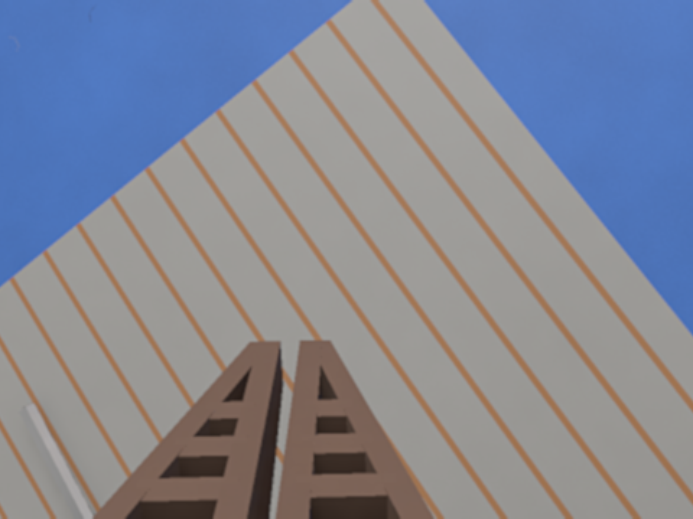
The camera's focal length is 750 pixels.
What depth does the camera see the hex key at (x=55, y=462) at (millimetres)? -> 251
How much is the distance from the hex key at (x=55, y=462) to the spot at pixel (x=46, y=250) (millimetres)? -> 72
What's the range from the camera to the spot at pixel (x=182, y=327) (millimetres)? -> 249
